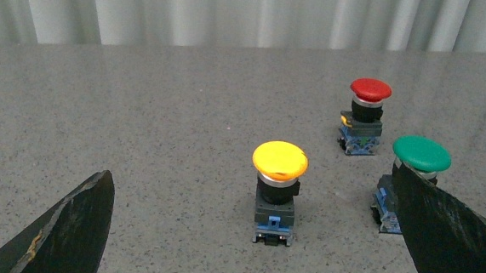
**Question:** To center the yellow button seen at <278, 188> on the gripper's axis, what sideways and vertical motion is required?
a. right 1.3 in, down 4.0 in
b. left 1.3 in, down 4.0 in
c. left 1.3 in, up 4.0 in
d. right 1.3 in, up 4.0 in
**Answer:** a

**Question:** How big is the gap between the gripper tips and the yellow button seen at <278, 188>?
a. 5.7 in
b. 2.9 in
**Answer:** a

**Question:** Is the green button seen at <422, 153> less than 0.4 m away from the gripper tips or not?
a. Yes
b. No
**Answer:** a

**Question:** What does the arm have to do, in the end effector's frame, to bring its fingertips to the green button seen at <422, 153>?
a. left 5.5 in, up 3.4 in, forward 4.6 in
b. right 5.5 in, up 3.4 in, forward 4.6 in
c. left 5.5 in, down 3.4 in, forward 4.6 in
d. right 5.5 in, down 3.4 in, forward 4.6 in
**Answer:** d

